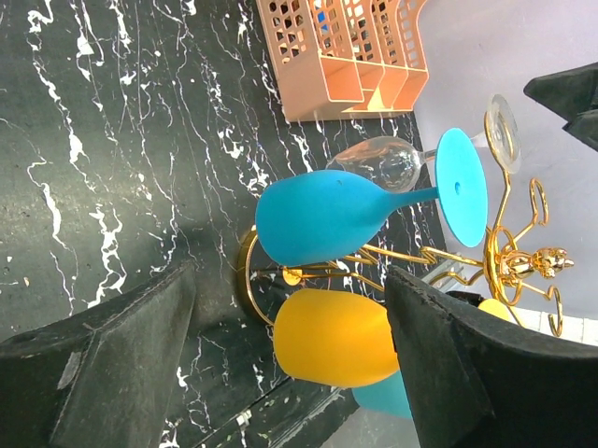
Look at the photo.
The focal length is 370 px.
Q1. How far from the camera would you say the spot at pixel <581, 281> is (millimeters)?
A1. The distance between the camera and the spot at pixel <581, 281> comes out to 721 millimeters.

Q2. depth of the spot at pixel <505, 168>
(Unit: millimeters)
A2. The spot at pixel <505, 168> lies at roughly 293 millimeters from the camera.

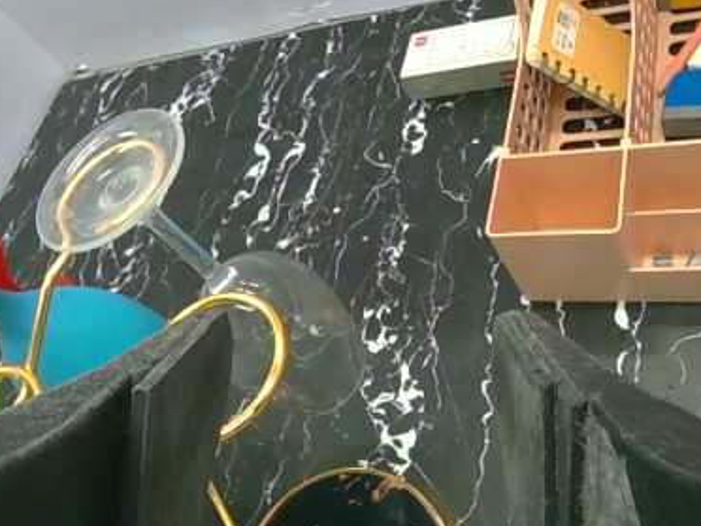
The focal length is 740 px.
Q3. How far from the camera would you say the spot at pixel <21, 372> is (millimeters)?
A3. The distance between the camera and the spot at pixel <21, 372> comes out to 272 millimeters.

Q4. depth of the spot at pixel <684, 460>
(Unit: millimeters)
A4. The spot at pixel <684, 460> lies at roughly 70 millimeters from the camera.

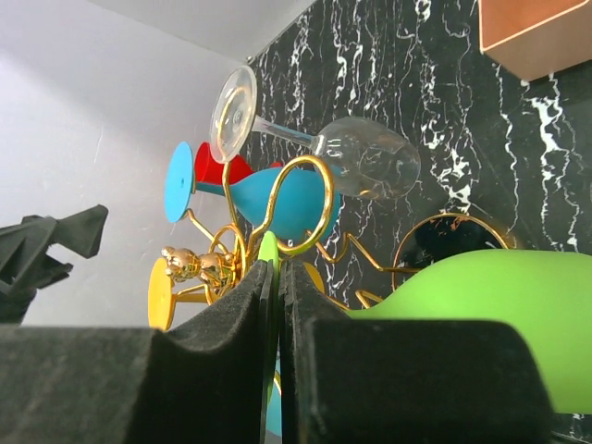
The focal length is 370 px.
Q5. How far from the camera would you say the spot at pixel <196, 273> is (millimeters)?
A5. The distance between the camera and the spot at pixel <196, 273> comes out to 247 millimeters.

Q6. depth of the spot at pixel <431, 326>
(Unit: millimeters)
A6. The spot at pixel <431, 326> lies at roughly 33 millimeters from the camera.

